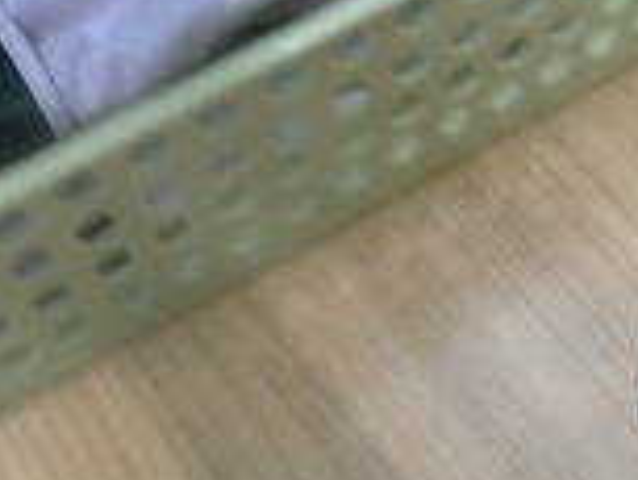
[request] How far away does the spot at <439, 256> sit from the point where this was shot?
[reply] 0.234 m
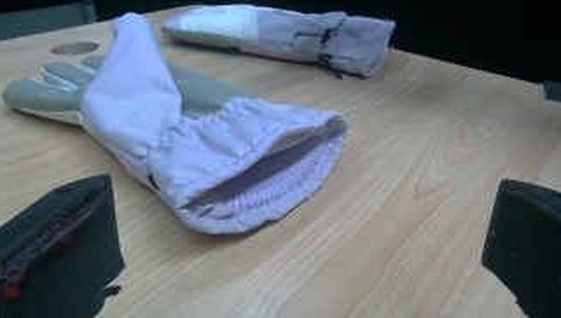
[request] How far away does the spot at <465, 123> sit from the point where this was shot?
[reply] 0.295 m
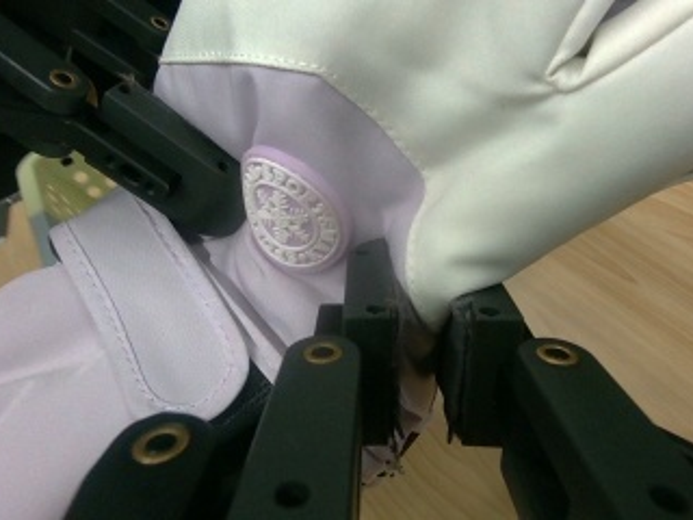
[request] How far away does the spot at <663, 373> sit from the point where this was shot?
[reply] 0.249 m
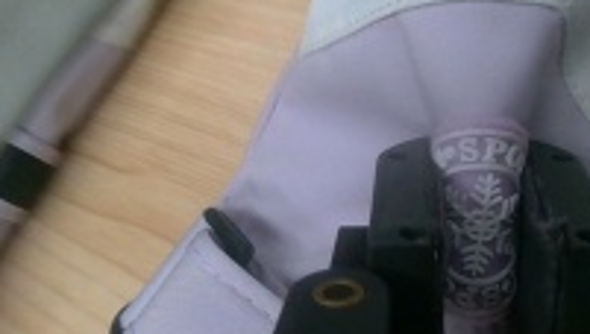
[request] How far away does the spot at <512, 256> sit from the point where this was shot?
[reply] 0.088 m
